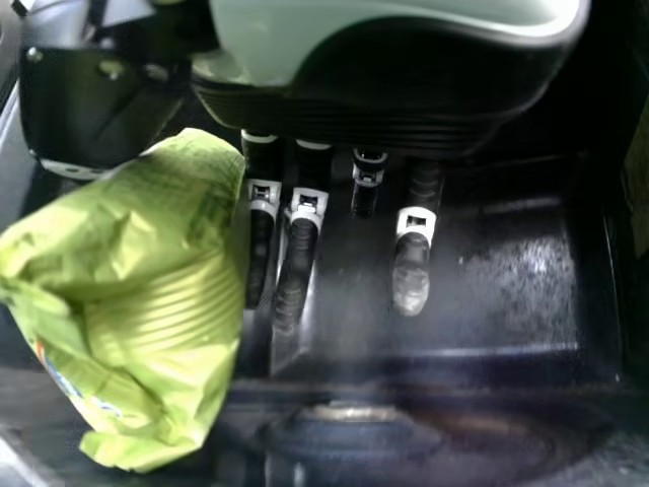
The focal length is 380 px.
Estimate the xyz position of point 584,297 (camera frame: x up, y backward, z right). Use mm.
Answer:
(-41, -260, 183)

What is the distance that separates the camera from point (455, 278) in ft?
1.05

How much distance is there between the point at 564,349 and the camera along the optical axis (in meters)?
0.26

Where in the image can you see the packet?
(162, 294)

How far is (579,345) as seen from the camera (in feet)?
0.84

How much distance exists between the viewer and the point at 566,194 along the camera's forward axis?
11.04 inches

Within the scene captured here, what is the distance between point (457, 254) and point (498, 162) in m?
0.09

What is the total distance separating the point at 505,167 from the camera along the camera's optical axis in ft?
1.00

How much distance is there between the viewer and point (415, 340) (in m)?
0.32

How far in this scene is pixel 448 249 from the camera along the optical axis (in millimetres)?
325

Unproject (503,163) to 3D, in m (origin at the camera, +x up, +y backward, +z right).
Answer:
(0.068, -0.306, 0.134)

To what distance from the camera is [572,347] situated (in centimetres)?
25.8
